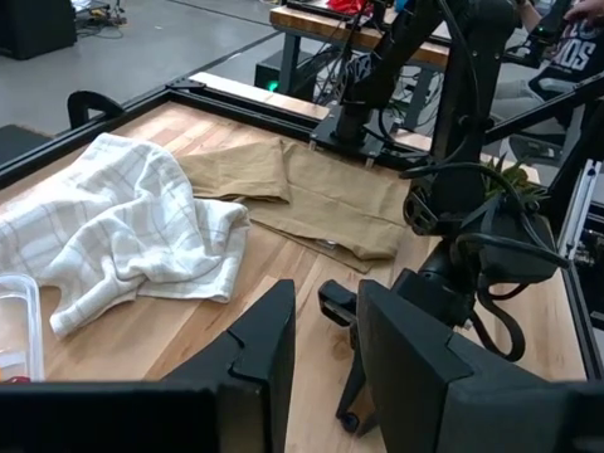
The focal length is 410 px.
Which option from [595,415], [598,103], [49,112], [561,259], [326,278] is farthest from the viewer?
[49,112]

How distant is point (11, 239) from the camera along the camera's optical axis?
0.39 metres

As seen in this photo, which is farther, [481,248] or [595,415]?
[481,248]

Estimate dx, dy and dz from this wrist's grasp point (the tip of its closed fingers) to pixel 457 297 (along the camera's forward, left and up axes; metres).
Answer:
(0.238, -0.123, -0.040)

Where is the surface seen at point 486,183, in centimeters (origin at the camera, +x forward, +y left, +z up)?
(40.7, -18.3, 4.3)

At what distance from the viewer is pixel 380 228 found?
581 mm

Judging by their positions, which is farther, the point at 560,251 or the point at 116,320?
the point at 560,251

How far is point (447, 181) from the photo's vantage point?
1.323ft

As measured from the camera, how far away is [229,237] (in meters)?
0.49

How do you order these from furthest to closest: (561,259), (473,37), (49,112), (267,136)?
1. (49,112)
2. (267,136)
3. (473,37)
4. (561,259)

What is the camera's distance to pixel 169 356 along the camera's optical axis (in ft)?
1.25

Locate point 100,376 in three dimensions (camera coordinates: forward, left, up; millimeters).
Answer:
(353, 178, -133)

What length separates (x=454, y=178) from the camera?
1.318ft

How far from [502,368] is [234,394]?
43 mm

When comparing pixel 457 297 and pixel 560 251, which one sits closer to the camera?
pixel 457 297

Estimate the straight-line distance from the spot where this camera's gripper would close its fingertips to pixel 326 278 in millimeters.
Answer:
389

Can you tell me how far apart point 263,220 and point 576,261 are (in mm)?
557

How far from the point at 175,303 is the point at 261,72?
209.6 centimetres

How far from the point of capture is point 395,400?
0.258 ft

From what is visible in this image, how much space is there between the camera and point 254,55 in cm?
424.8

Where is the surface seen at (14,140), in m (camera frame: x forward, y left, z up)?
(2.391, 1.720, 0.515)

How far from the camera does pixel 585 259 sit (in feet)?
2.32

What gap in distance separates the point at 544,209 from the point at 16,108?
319.4 cm

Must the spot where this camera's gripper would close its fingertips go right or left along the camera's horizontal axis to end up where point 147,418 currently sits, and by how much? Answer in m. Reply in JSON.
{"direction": "left", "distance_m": 0.022}

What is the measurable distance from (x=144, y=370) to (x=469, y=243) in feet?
1.01

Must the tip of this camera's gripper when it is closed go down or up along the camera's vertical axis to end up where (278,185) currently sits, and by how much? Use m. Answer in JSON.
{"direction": "up", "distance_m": 0.081}

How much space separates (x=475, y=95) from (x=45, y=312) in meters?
0.48
